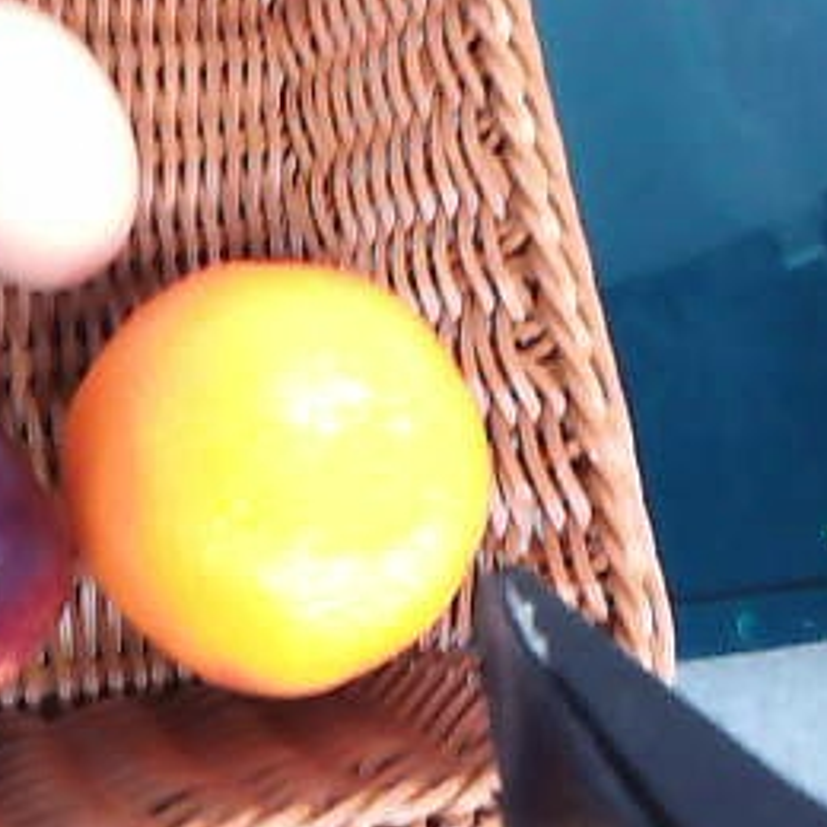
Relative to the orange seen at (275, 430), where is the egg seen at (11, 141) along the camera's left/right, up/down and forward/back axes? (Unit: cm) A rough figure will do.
5 to the left, 5 up, 2 forward
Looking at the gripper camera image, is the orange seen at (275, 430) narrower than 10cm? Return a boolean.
True
